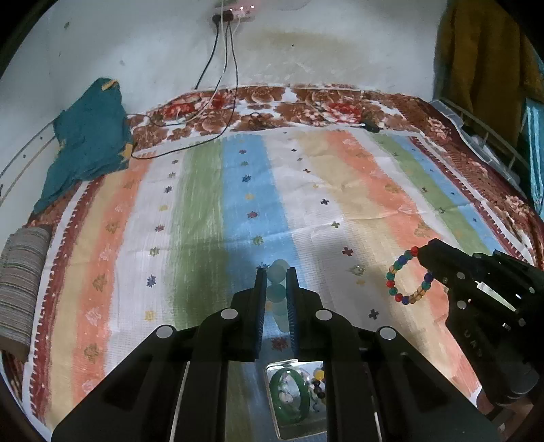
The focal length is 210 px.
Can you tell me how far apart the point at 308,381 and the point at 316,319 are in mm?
204

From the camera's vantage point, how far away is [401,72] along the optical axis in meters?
0.733

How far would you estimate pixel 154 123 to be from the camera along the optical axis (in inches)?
25.55

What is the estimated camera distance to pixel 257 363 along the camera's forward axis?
22.2cm

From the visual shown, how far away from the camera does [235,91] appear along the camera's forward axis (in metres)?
0.743

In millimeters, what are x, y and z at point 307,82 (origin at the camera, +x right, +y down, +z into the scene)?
(142, -641, 782)

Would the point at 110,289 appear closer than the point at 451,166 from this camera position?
Yes

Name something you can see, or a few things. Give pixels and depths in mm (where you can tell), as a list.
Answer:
- striped cloth (238,204): 406 mm
- clear box (272,371)
- green bangle (289,396)
- rolled grey fabric (20,282)
- pale blue bead bracelet (277,292)
- floral bedspread (306,109): 711 mm

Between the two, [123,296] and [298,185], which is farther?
[298,185]

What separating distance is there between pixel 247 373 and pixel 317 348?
209 millimetres

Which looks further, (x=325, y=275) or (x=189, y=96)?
(x=189, y=96)

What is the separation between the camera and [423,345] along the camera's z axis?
215mm

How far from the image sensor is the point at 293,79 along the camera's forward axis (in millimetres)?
765

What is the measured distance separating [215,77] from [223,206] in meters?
0.677

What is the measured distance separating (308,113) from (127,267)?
74.6cm

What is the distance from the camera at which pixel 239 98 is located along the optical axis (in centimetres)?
73.7

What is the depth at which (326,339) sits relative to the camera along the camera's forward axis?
69mm

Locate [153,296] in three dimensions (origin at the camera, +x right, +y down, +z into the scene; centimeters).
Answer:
(-19.0, 11.2, 27.1)
